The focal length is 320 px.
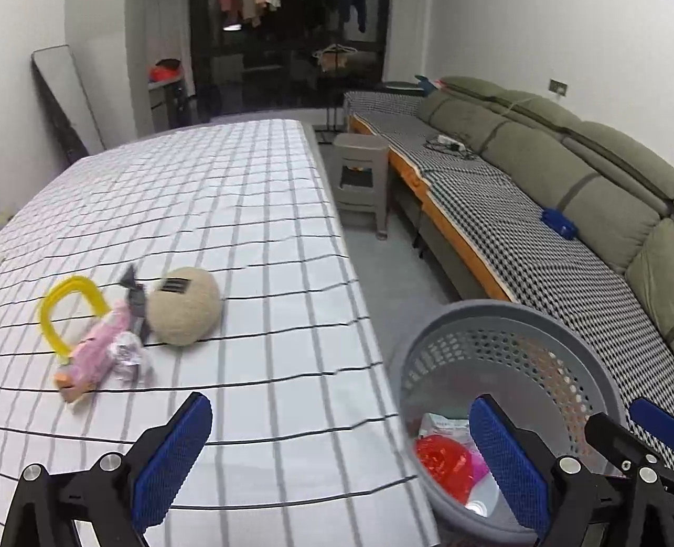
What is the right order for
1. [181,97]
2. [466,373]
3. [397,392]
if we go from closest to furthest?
[397,392] < [466,373] < [181,97]

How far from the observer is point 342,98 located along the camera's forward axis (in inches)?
132.78

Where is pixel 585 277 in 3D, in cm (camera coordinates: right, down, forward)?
(82.2, -0.8, 83.9)

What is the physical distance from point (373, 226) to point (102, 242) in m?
1.602

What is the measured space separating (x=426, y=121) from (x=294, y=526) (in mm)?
2800

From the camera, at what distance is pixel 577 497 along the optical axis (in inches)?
1.76

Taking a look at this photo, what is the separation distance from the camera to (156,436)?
7.4 cm

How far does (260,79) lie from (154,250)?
354.8 centimetres

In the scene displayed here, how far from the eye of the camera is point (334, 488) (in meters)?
0.162

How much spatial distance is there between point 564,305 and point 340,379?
30.89 inches

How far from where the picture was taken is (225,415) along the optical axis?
20.1 cm

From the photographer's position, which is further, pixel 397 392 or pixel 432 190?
pixel 432 190

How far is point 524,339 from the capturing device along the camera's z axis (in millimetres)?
341

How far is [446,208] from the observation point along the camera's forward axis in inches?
46.71

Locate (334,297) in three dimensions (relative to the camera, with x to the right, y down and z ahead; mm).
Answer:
(-2, 22, 297)

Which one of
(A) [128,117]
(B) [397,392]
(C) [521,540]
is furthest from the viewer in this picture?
(A) [128,117]

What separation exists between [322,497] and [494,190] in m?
1.458

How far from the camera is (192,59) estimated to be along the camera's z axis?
2.772m

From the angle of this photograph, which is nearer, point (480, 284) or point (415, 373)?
point (415, 373)

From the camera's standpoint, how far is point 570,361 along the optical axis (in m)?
0.297

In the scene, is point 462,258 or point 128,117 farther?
point 128,117

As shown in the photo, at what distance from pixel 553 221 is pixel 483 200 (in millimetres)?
312

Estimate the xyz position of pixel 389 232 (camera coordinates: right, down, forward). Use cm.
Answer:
(30.1, -23.8, 181.9)
